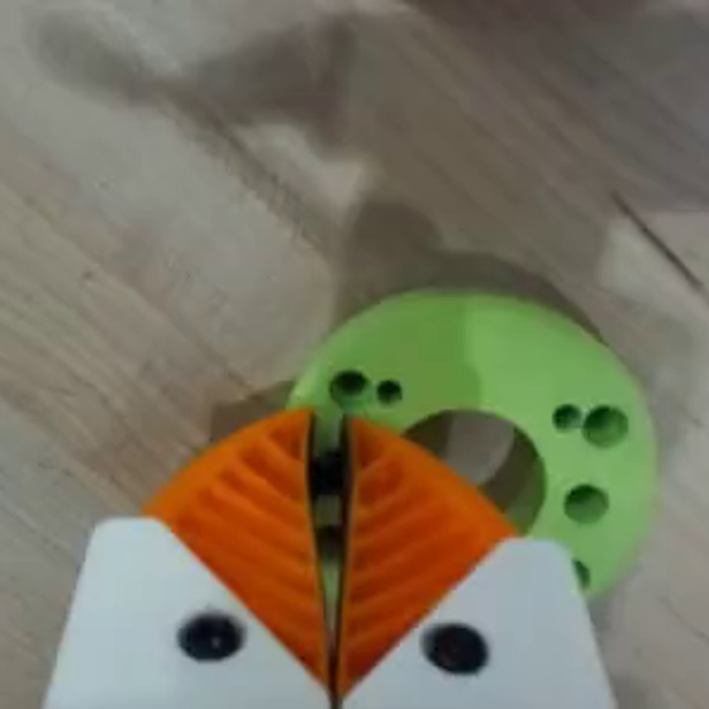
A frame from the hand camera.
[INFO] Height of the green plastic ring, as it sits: 2.7 cm
